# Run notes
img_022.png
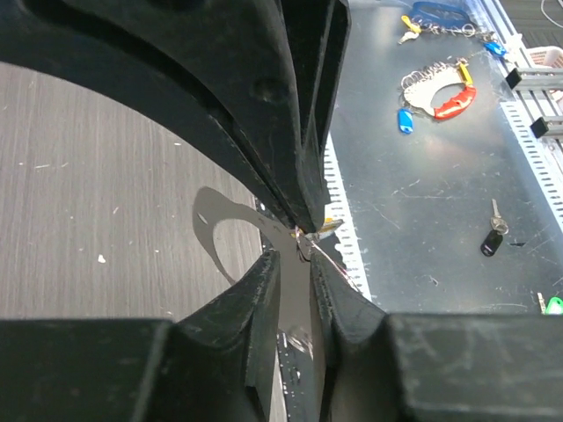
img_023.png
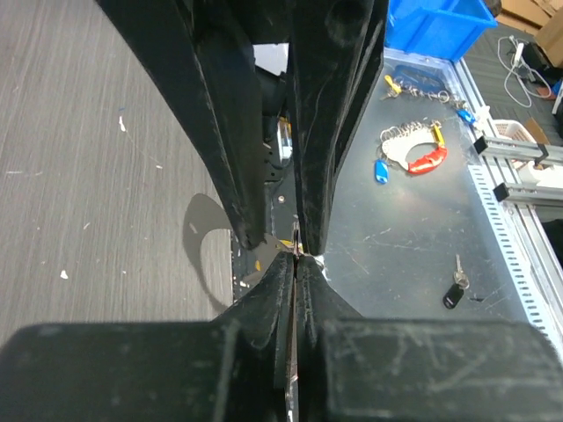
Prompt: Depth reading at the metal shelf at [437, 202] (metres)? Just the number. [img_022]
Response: 0.554

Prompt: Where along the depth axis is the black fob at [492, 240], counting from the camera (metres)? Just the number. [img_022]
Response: 0.531

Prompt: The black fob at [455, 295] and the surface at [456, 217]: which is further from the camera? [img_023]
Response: surface at [456, 217]

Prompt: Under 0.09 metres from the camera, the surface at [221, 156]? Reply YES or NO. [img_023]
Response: NO

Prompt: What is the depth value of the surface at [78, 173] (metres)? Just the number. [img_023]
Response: 0.505

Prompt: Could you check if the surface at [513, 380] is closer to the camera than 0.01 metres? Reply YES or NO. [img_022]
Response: NO

